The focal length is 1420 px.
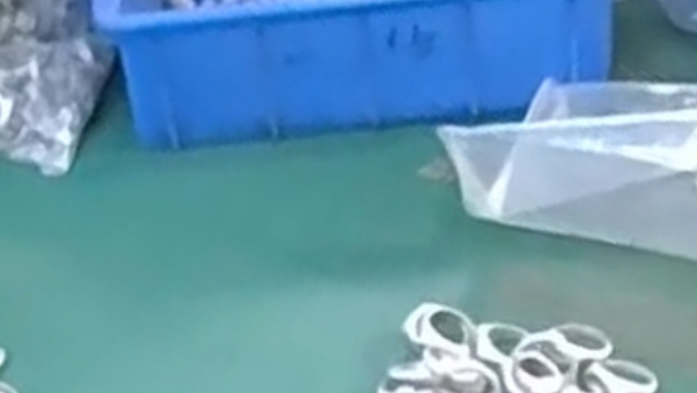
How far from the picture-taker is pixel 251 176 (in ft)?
2.113

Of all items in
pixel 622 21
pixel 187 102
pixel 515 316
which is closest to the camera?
pixel 515 316

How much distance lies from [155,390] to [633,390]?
0.559 feet

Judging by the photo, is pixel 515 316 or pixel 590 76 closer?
pixel 515 316

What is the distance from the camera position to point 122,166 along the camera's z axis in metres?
0.658

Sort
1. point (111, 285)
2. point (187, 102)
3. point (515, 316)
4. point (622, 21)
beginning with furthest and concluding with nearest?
1. point (622, 21)
2. point (187, 102)
3. point (111, 285)
4. point (515, 316)

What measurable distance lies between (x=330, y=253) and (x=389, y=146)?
0.082 metres

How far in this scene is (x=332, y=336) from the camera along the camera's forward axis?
1.750ft

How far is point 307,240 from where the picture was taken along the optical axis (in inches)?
23.38

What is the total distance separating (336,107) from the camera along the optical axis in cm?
65.1

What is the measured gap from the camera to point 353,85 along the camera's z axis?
25.40 inches

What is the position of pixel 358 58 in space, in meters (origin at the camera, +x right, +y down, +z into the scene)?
(0.005, -0.063, 0.638)

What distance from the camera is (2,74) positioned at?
2.216 ft

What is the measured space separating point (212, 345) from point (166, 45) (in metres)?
0.155

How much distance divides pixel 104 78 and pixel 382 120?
0.147 meters

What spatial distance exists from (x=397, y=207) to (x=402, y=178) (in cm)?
2.4

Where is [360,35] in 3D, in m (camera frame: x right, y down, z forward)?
(0.005, -0.072, 0.633)

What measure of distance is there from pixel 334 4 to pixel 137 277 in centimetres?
15.0

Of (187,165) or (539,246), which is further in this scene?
(187,165)

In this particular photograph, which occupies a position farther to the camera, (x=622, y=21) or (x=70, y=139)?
(x=622, y=21)

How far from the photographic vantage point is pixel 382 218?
59.9cm

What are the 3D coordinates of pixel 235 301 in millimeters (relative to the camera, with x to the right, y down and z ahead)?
(-45, 42, 566)

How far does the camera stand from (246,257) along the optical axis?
0.592 meters
